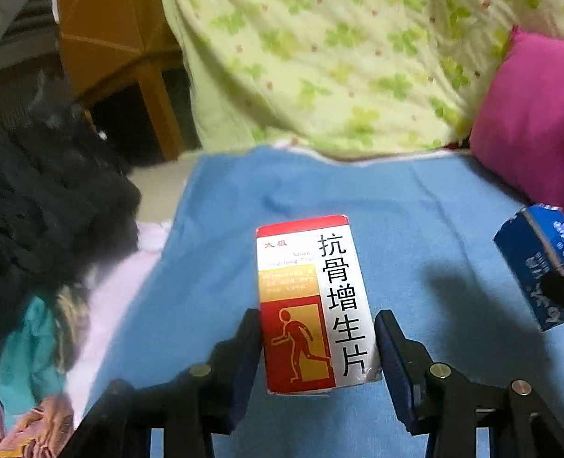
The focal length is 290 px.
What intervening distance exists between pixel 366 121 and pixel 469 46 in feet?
1.285

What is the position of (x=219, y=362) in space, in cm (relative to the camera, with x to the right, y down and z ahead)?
(-2.1, 4.2, 8.3)

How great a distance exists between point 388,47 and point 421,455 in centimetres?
95.7

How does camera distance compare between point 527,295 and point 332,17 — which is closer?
point 527,295

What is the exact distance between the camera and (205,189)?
600 mm

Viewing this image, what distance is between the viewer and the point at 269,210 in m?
0.555

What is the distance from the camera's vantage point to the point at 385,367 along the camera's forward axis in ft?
0.295

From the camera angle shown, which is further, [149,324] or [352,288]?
[149,324]

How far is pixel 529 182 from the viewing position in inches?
13.67

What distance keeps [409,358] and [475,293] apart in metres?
0.271

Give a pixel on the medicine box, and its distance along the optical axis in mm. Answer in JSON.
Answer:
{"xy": [313, 303], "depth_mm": 116}

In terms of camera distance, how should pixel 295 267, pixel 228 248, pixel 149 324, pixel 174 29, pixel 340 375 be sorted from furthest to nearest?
pixel 174 29 → pixel 228 248 → pixel 149 324 → pixel 295 267 → pixel 340 375

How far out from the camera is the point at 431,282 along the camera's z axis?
0.309 meters

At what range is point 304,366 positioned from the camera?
0.337 feet

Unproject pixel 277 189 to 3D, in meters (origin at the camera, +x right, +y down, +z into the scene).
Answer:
(-0.009, -0.080, 0.575)

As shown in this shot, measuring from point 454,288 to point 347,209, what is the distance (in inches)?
9.44

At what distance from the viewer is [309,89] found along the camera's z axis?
757 millimetres

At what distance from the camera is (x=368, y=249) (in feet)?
1.283
